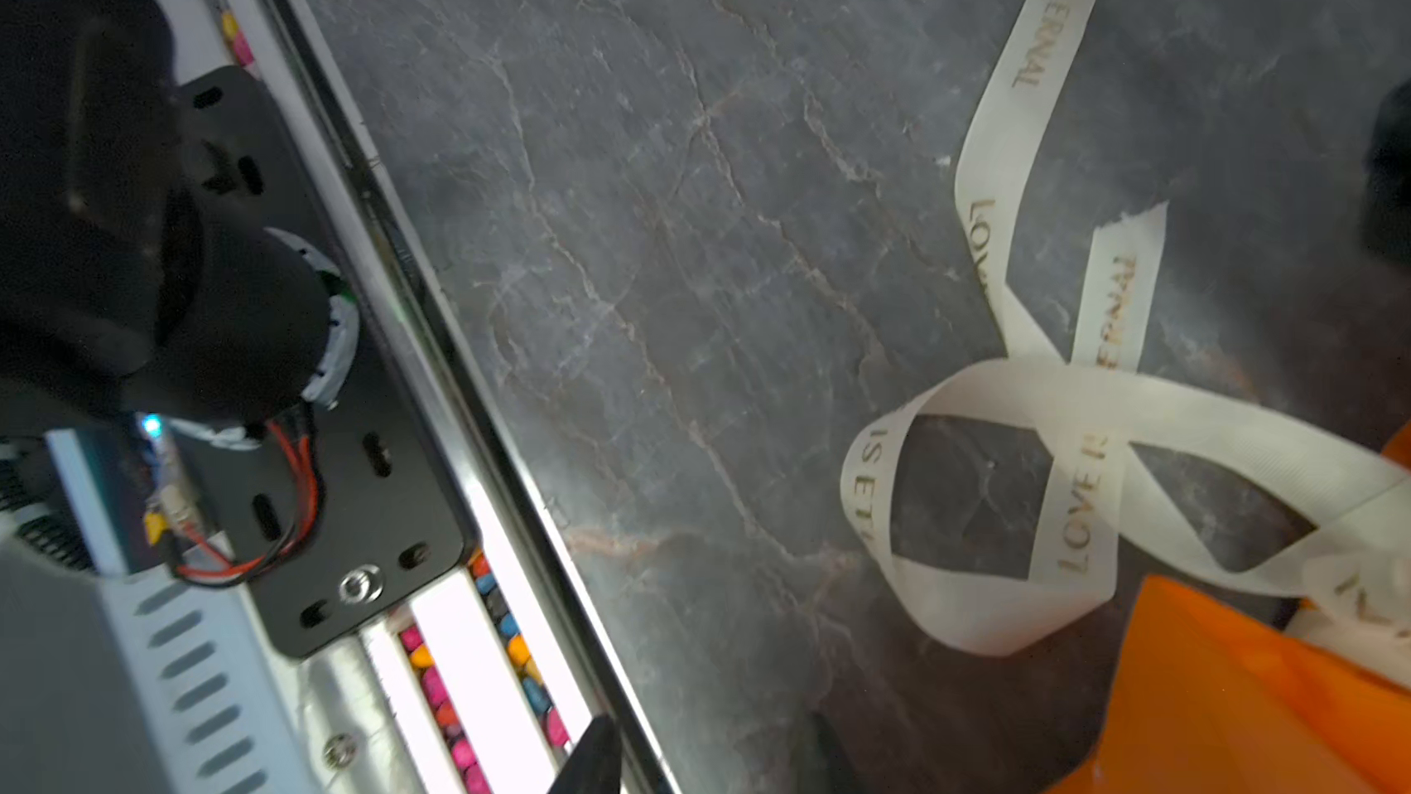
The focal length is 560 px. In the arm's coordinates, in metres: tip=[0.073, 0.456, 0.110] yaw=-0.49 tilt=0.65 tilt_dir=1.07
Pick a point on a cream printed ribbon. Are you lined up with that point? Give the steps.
Cream printed ribbon: pixel (1357, 492)
Spot straight below the gripper: (699, 641)
Error right in the image ≈ 0.236 m
Error up in the image ≈ 0.046 m
Image right, in the arm's axes = (cos(yaw), sin(yaw)) = (cos(-0.49), sin(-0.49)) = (0.882, -0.471)
Image up, in the arm's axes = (-sin(yaw), cos(yaw)) = (0.471, 0.882)
Move = error right × image right + error up × image up = 0.236 × (0.882, -0.471) + 0.046 × (0.471, 0.882) = (0.230, -0.071) m
Goal = tip + move = (0.073, 0.456) + (0.230, -0.071) = (0.303, 0.385) m
Distance to move = √(0.230² + (-0.071)²) = 0.241 m
Lined up (within 0.02 m)? 0.241 ≥ 0.02, so no
